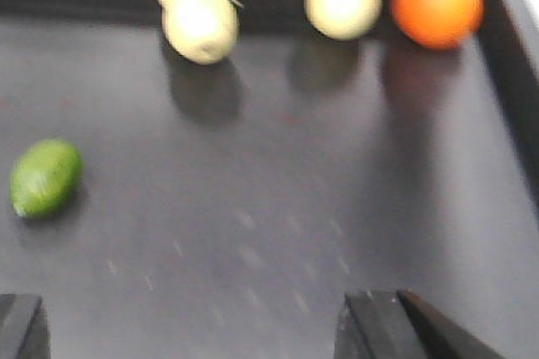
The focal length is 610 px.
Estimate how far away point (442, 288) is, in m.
0.522
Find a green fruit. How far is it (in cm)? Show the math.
Location: (46, 177)
Opposite edges: (25, 218), (64, 140)
Size in pixels = √((64 − 25)² + (218 − 140)²) = 87 px
Real size ≈ 8.2 cm
Distance = focal length × real size ÷ size in pixels = 610 × 8.2 ÷ 87 = 57.5 cm
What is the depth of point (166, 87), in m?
0.712
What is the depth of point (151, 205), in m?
0.585
